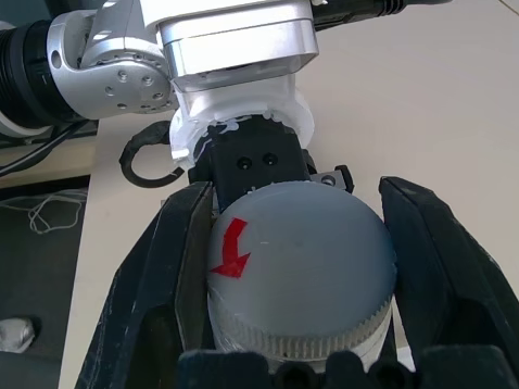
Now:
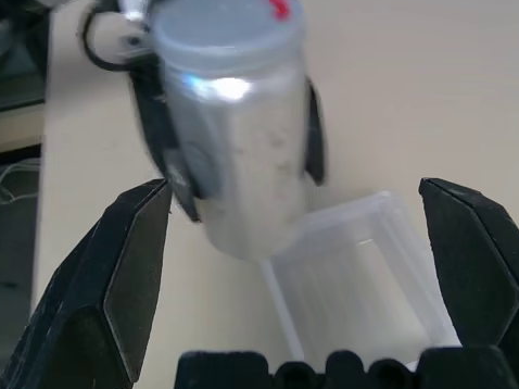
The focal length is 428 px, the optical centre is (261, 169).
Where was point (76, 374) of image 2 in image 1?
on the gripper
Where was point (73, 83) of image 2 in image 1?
[117, 154]
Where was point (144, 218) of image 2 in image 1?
on the gripper
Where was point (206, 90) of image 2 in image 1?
hidden
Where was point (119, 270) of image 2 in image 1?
on the gripper
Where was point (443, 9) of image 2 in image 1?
[511, 96]
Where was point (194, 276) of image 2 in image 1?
out of view
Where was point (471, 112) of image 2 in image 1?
out of view
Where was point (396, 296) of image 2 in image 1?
out of view
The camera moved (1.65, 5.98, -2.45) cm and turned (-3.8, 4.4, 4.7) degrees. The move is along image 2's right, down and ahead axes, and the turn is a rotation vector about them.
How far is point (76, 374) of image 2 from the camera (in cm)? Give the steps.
Same point in image 1: it moves with the camera, so can't triangulate
Estimated depth: about 7.3 cm
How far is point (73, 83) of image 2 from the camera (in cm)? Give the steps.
Same point in image 1: (117, 154)
Lens distortion: small
Without the rotation = (117, 154) rotated by (3.8, -4.4, -4.7) degrees = (77, 138)
Disparity in y = 138 - 83 = 55 px
Pixels from centre = 138 - 169 = -31 px
Depth = (focal length * move down - pixels from centre * move ahead) / disparity = (428 * 5.98 - (-31) * (-2.45)) / 55 = (2559.44 - 75.95) / 55 = 2483.49 / 55 = 45.2 cm
